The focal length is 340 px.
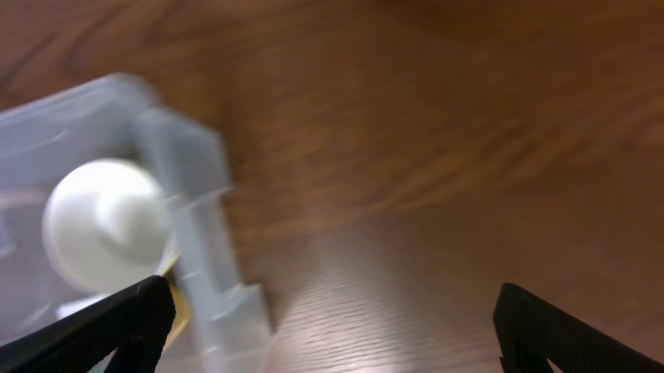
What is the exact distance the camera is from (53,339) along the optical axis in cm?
6.5

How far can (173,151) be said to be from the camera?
1.138ft

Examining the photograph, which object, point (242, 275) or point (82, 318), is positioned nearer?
point (82, 318)

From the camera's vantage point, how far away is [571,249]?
1.006 ft

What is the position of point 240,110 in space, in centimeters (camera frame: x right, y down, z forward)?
(-9.0, -7.6, 34.1)

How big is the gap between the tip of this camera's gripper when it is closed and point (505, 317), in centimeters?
4.7

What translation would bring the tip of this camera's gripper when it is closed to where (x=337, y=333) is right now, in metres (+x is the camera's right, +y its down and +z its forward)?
(0.009, 0.116, 0.247)

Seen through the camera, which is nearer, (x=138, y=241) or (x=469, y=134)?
(x=469, y=134)

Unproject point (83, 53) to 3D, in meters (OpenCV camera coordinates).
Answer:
(-0.265, -0.142, 0.360)

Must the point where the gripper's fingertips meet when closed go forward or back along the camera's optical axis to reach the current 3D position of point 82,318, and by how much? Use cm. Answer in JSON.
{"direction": "back", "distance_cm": 2.3}

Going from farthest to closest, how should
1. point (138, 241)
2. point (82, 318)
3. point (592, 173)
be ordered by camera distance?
point (138, 241), point (592, 173), point (82, 318)

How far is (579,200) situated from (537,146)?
2.42 inches

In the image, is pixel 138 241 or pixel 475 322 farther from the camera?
pixel 138 241

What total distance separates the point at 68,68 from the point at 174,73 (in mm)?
125

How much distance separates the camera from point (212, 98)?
13.55 inches

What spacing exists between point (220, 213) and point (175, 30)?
7.68 inches

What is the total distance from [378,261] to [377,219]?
42 mm

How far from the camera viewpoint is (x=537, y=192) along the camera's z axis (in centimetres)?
30.8

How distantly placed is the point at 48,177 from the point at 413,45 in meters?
0.416

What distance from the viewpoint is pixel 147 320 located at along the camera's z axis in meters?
0.087

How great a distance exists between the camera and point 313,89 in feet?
1.082

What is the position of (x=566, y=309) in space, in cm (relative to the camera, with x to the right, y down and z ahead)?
(22.2, 11.6, 31.0)

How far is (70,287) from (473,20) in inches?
20.05

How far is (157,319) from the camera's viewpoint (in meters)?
0.091

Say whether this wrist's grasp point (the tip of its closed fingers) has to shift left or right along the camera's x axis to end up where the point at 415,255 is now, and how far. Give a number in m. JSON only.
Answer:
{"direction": "right", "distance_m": 0.084}

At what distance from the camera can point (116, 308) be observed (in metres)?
0.077

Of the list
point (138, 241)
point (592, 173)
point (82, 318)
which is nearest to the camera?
point (82, 318)
